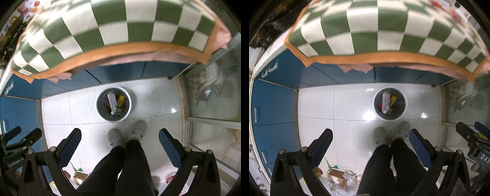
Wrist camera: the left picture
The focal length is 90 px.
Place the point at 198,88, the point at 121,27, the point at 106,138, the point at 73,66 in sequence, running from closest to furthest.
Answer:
the point at 121,27
the point at 73,66
the point at 198,88
the point at 106,138

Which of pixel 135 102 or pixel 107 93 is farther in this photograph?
pixel 135 102

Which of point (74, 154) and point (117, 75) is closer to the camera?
point (117, 75)

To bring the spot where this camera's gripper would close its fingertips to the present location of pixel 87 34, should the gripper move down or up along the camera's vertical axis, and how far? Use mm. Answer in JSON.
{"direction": "up", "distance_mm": 224}

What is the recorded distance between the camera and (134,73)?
0.655m

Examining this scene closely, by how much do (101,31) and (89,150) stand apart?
105.0 centimetres

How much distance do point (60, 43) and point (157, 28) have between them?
11.36 inches

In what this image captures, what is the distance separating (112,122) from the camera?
62.4 centimetres

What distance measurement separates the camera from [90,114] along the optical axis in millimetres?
923

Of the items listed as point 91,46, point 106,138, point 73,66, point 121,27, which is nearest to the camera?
point 121,27

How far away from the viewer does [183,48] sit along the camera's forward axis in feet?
0.810

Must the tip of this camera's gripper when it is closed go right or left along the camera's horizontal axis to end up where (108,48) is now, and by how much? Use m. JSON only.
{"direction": "left", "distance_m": 0.039}

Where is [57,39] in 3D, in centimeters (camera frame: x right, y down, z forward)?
(-17.9, -18.1, 17.9)

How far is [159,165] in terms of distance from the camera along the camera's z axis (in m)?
0.805

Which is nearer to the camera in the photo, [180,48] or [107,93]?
[180,48]

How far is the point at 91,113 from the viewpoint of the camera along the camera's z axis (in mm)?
922

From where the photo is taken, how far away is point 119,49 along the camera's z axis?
27.5 centimetres

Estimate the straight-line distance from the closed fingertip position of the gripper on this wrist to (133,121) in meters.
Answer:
0.771

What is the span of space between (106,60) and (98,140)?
2.661 ft

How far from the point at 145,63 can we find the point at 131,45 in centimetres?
25.2

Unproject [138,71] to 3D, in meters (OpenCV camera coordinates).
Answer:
(0.129, -0.208, 0.611)

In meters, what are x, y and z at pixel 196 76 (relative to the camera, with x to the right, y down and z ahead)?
(0.674, -0.223, 0.584)

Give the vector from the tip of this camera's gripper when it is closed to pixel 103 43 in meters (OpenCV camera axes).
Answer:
(-0.050, -0.218, 0.114)

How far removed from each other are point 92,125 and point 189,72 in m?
1.105

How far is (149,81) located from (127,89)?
0.238 meters

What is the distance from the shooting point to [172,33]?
0.198 m

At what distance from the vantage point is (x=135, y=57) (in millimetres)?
328
